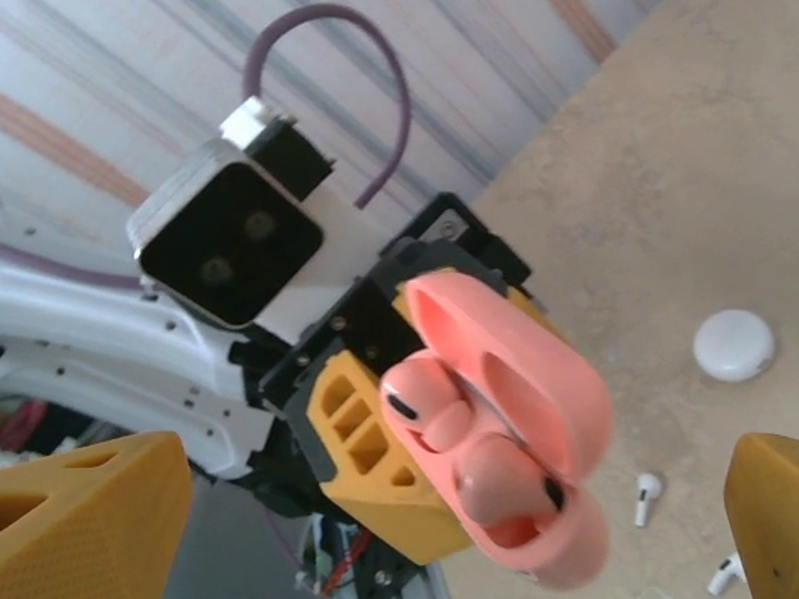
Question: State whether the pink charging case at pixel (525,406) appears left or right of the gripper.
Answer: right

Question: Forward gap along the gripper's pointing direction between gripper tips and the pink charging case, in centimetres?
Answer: 2 centimetres

